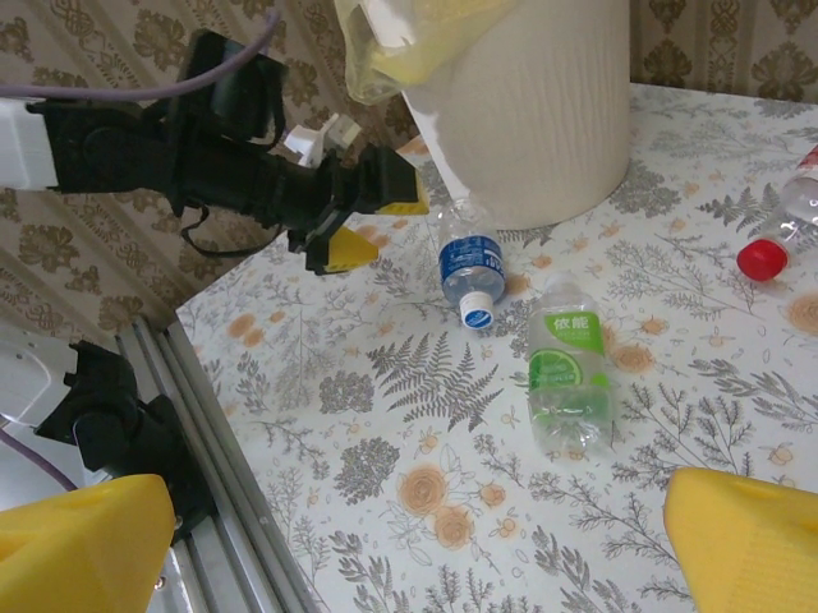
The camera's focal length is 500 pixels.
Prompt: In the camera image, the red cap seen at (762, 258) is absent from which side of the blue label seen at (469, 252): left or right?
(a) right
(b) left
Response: b

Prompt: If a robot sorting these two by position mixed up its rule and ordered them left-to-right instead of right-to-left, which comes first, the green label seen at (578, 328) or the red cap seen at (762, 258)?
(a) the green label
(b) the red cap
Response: a

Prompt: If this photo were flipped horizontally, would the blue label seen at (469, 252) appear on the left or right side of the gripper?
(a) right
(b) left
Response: b

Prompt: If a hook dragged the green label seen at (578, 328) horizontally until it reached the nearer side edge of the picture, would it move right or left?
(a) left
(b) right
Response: b

